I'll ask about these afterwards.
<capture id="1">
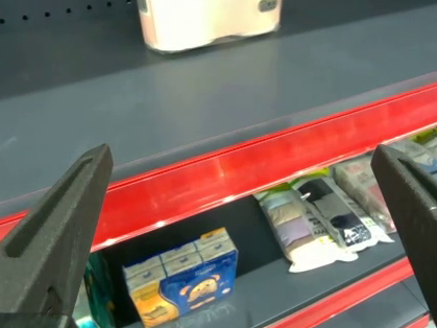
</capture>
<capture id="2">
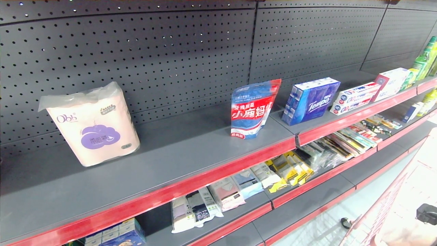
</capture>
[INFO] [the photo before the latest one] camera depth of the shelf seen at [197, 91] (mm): 300
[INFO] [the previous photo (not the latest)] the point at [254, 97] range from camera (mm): 290
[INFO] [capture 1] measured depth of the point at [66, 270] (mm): 90
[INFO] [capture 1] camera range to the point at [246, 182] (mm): 268
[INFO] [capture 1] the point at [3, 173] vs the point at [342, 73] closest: point at [3, 173]
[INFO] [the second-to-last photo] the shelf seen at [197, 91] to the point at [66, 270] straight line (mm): 230
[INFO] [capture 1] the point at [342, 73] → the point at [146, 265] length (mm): 354
